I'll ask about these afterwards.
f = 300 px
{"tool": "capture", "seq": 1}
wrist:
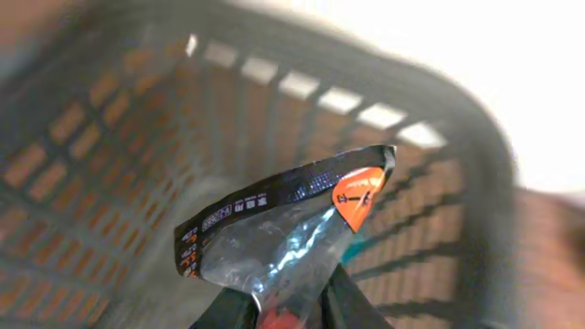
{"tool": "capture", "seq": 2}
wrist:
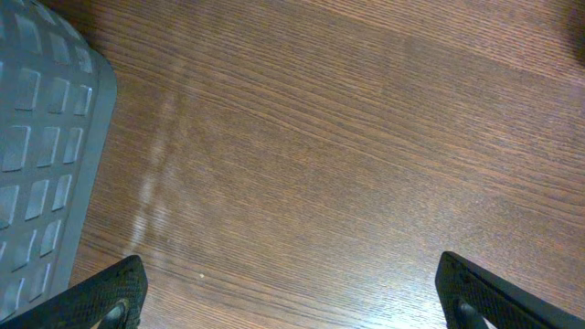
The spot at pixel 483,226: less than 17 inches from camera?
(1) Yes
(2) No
(1) Yes
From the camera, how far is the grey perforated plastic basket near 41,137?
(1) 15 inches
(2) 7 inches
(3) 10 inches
(2) 7 inches
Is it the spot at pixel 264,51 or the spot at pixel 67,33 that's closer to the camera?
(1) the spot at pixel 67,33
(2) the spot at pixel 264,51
(1) the spot at pixel 67,33
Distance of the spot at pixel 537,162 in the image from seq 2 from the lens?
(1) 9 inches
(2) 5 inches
(1) 9 inches
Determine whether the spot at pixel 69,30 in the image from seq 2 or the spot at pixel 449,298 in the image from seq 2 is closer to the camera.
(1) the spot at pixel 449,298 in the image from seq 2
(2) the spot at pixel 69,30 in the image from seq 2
(1) the spot at pixel 449,298 in the image from seq 2
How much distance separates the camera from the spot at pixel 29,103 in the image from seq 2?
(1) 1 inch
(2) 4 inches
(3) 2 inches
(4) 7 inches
(4) 7 inches
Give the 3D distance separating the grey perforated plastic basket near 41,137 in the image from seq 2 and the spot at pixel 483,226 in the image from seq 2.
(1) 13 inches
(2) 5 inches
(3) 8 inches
(1) 13 inches
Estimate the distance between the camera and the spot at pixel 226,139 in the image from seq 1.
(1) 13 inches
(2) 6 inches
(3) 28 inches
(1) 13 inches
